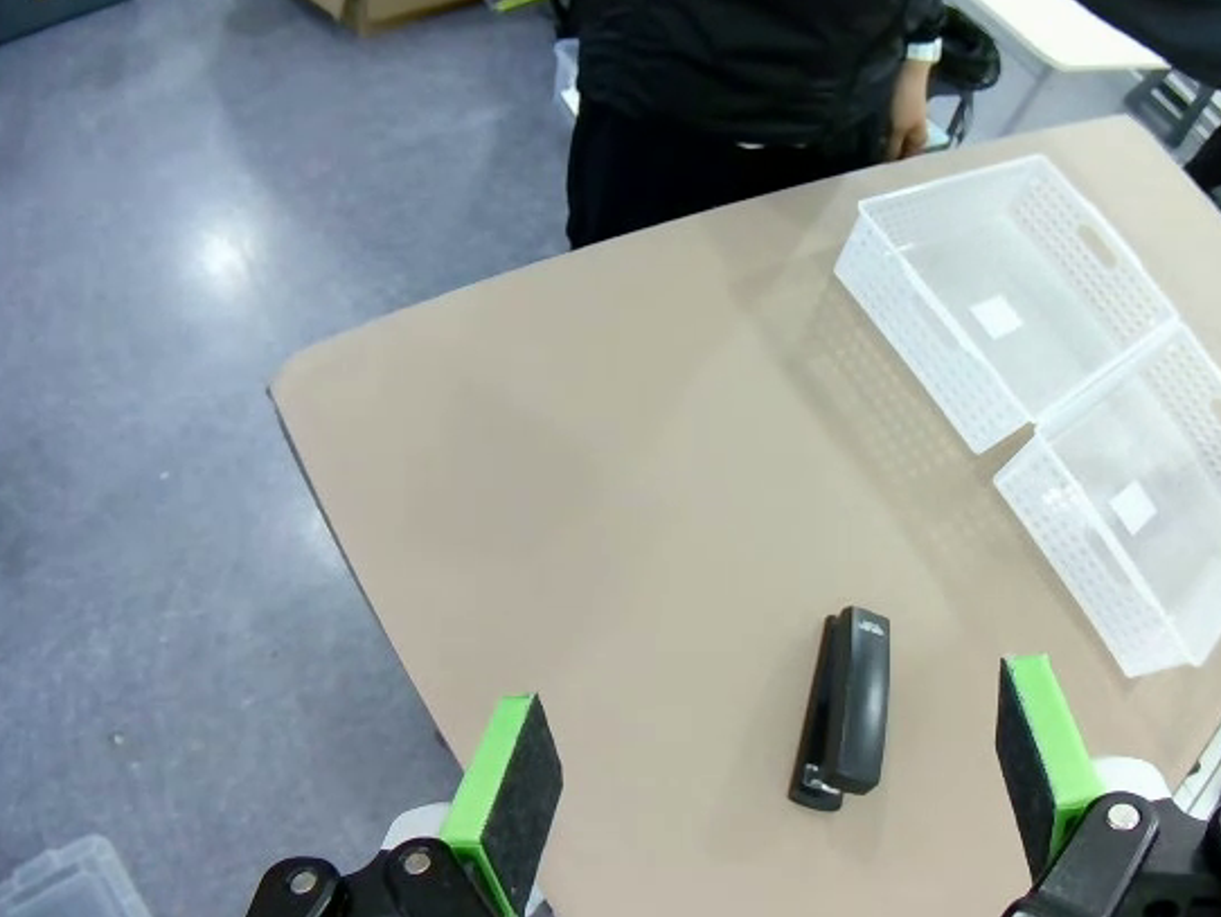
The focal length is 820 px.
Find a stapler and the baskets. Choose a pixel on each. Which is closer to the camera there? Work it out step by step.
Stapler: at (848, 706), depth ≈ 43.4 cm
Baskets: at (918, 352), depth ≈ 61.4 cm
Compare the depths: 43.4 < 61.4
Closer: stapler
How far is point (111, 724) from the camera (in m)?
1.02
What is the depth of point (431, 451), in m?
0.48
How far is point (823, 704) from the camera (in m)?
0.46
